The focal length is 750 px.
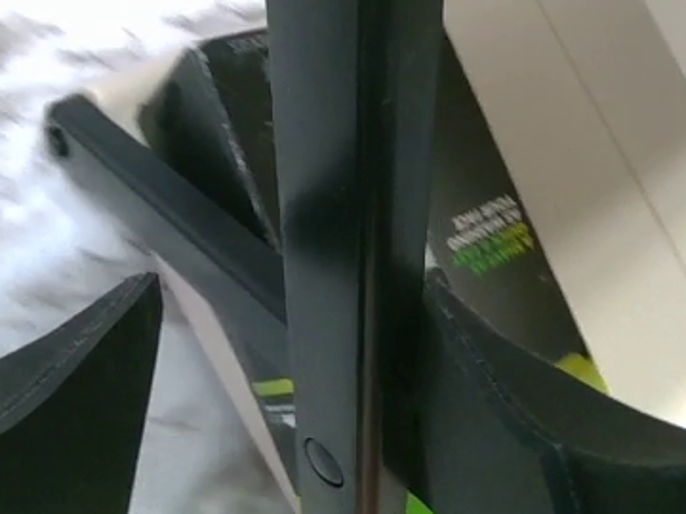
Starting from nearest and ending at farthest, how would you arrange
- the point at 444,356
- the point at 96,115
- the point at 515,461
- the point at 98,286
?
the point at 515,461
the point at 444,356
the point at 96,115
the point at 98,286

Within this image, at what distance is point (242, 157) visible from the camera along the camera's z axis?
0.203m

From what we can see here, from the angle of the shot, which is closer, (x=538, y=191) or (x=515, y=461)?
(x=515, y=461)

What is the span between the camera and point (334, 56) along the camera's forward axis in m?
0.094

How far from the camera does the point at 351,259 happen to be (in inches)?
4.44

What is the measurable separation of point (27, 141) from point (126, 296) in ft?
0.482

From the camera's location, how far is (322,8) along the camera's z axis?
91 mm

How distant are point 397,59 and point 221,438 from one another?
20.4 centimetres

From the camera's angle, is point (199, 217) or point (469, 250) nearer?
point (199, 217)

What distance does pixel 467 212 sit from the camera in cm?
23.9

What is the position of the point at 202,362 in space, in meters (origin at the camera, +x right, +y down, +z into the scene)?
(-0.051, 0.038, 0.271)

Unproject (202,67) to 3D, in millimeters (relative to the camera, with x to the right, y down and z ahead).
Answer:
(-39, -53, 203)

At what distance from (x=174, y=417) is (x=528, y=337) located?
0.123 m

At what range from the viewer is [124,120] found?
9.02 inches

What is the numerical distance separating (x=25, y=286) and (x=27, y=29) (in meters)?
0.093

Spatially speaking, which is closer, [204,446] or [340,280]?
[340,280]

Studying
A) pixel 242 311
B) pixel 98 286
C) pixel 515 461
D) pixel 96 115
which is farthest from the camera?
pixel 98 286

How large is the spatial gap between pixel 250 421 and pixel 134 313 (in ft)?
0.419

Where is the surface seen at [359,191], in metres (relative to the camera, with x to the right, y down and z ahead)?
(0.002, -0.009, 0.104)

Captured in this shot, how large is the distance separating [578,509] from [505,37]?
247 mm

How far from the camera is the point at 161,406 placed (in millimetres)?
260

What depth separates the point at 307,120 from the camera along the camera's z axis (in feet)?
0.340

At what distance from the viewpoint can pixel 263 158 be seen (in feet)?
0.671
